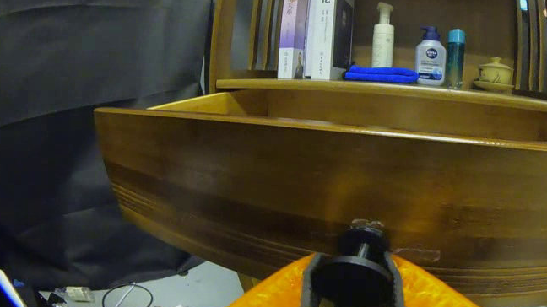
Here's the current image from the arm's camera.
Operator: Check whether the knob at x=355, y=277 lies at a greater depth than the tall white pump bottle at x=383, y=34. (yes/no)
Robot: No
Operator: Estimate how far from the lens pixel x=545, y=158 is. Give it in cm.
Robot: The camera is 7.8 cm from pixel x=545, y=158.
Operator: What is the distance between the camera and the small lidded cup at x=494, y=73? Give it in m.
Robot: I'd estimate 0.386 m.
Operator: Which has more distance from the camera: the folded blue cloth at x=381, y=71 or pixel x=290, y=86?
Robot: My answer is the folded blue cloth at x=381, y=71.
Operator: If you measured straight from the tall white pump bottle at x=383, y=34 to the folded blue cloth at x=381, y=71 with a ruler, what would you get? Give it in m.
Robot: Estimated: 0.108 m.
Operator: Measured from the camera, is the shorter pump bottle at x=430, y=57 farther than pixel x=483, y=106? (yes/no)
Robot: Yes
